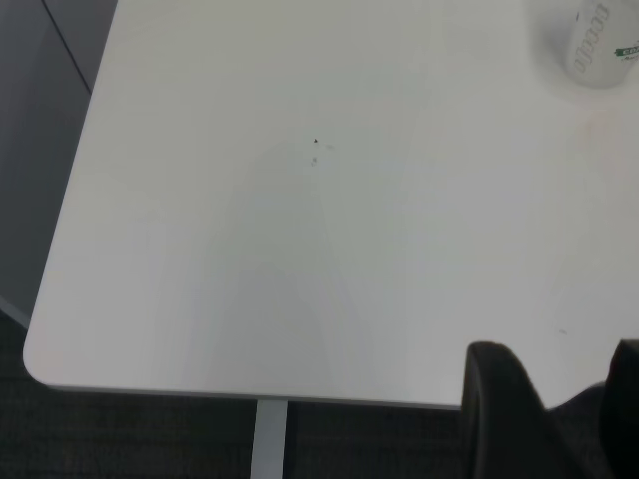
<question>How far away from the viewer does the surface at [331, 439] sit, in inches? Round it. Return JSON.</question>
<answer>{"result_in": 51}</answer>
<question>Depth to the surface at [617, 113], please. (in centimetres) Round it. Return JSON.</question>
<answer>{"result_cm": 57}</answer>
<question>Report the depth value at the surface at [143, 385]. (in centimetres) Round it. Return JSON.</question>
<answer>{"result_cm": 47}</answer>
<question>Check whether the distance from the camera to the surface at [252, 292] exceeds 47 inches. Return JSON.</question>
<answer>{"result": false}</answer>
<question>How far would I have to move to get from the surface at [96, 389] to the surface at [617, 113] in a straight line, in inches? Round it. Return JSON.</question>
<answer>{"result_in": 20}</answer>
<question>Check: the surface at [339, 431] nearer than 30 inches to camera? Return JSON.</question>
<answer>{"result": false}</answer>
